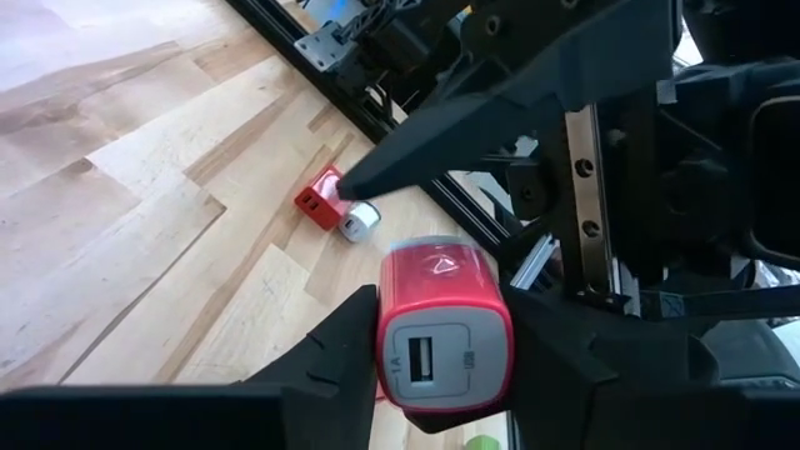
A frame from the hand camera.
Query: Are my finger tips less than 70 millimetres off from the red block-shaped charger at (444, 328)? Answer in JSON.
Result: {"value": true}
